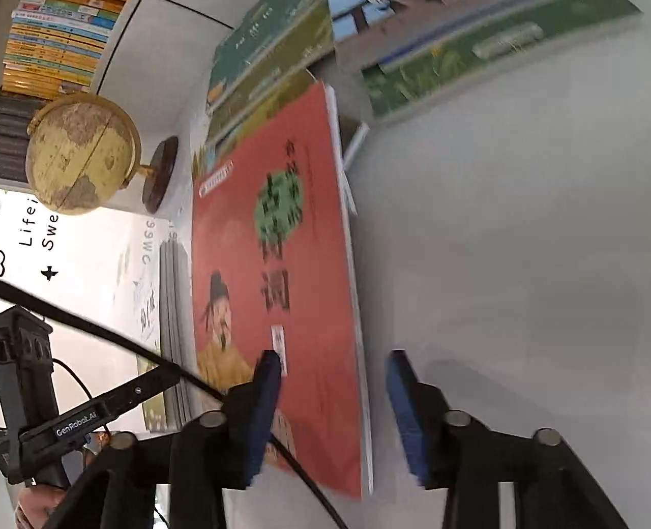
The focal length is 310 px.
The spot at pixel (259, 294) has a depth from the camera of 19 centimetres.
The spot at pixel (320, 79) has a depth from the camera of 19 centimetres.
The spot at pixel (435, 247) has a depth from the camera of 13 centimetres.
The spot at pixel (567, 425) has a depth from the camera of 8 centimetres.
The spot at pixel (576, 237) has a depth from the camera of 9 centimetres.
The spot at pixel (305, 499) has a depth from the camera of 16 centimetres.
